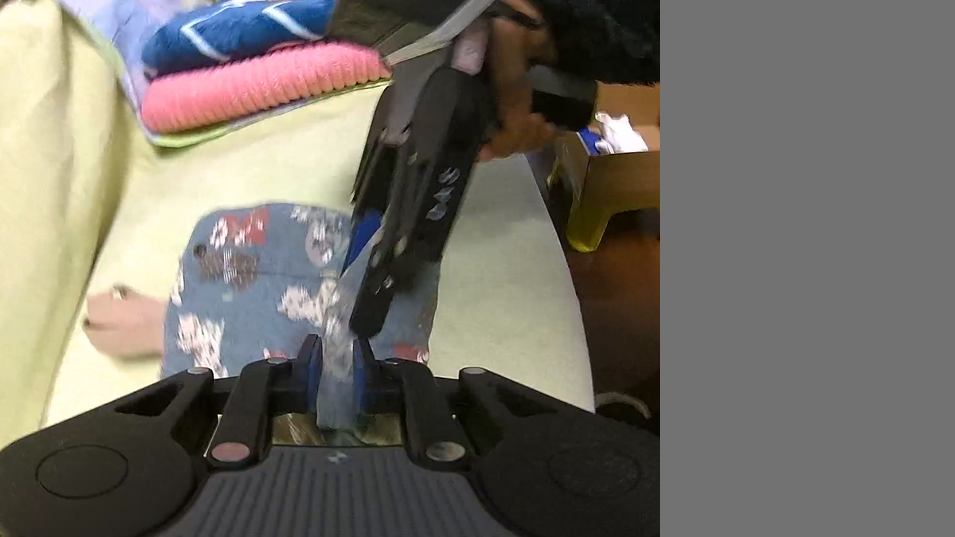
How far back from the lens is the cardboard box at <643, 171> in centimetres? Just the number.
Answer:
44.0
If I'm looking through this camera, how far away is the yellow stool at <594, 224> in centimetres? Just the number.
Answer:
59.8
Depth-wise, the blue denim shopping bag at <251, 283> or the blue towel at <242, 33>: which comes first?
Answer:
blue denim shopping bag
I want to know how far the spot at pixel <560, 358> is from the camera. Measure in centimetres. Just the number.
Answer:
20.8
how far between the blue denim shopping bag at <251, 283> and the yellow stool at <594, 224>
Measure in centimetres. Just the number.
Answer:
68.1
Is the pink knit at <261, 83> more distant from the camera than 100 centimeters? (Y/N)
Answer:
N
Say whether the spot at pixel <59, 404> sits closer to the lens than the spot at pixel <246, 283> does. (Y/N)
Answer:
N
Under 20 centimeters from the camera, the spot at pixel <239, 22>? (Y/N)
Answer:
N
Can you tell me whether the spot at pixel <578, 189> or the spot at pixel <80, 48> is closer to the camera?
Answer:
spot at pixel <80, 48>
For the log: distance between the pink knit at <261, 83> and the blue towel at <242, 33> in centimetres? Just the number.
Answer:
8.8
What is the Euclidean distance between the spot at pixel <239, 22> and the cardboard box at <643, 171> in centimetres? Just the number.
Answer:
70.2
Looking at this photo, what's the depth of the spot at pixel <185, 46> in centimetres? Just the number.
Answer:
48.2
